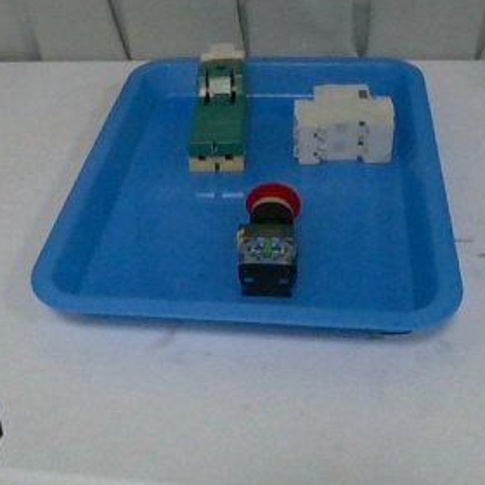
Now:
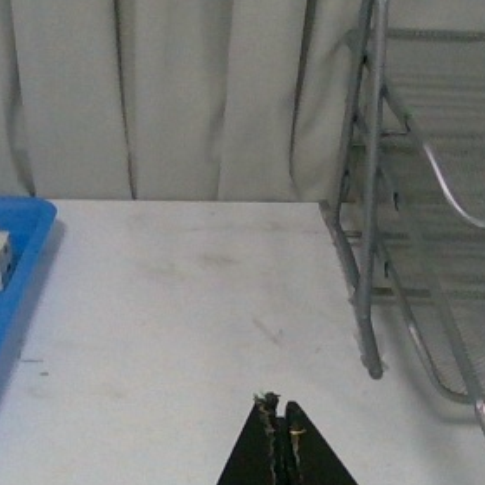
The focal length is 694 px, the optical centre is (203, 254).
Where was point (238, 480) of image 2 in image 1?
on the gripper
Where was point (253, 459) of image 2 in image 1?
on the gripper
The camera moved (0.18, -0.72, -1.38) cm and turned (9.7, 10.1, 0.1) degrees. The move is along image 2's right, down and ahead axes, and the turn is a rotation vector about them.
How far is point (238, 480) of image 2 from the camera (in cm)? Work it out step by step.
In image 1: it moves with the camera, so can't triangulate
Estimated depth: about 8.0 cm
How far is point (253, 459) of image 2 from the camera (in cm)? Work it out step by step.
In image 1: it moves with the camera, so can't triangulate
Estimated depth: about 8.4 cm
